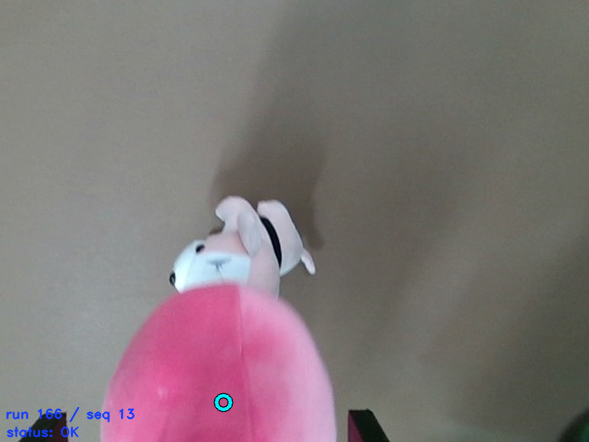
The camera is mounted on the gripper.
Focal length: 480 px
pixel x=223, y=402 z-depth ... 21.9 cm
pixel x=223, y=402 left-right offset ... right: 0.4 cm
